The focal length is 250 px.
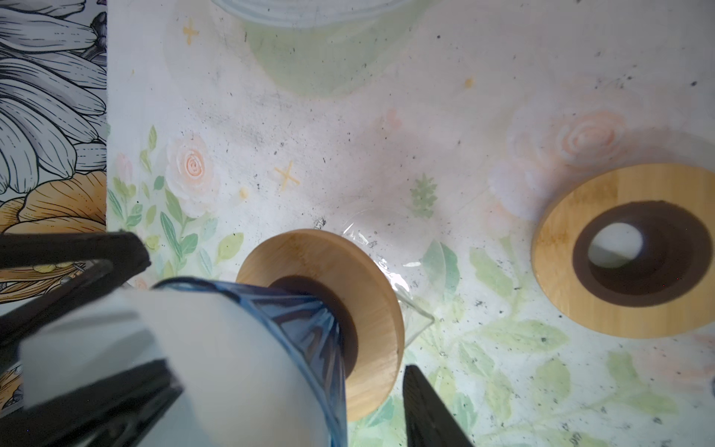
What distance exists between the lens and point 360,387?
0.124m

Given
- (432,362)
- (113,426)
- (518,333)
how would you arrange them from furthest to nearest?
(432,362) → (518,333) → (113,426)

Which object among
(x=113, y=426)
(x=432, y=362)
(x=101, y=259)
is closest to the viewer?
(x=113, y=426)

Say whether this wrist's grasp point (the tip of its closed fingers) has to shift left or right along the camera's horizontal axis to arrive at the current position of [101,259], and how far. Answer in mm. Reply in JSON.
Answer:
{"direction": "left", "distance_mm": 100}

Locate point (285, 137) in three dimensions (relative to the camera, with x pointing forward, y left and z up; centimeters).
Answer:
(25.4, 6.6, 9.4)

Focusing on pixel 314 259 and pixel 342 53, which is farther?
pixel 342 53

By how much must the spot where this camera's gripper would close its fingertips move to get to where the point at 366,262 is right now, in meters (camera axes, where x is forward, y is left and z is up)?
(0.020, -0.008, 0.039)

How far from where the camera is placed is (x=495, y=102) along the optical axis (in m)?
0.181

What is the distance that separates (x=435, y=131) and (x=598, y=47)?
102mm

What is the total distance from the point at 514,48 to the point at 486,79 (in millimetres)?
22

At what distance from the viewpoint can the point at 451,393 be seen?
23.8cm

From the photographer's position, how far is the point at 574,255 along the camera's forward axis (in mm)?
159

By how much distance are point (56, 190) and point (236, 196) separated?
0.340 metres

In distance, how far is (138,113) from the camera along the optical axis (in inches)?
13.00

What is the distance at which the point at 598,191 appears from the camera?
149 mm

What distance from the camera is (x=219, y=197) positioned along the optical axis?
0.998 ft

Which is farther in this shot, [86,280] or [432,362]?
[432,362]

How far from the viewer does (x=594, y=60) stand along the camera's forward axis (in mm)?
158

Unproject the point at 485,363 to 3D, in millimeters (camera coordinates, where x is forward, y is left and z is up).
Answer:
(220, -119, -105)

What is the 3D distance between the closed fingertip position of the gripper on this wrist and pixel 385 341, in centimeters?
2.7

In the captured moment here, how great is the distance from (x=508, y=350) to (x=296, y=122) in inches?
10.70

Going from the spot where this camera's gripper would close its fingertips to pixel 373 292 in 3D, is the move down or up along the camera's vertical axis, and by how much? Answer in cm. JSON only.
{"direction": "up", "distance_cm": 2.7}

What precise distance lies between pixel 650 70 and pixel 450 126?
0.111 meters

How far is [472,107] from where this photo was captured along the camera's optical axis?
188 mm

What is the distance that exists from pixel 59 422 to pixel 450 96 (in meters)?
0.240

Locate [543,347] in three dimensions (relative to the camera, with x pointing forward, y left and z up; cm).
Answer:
(20.0, -15.5, -8.3)
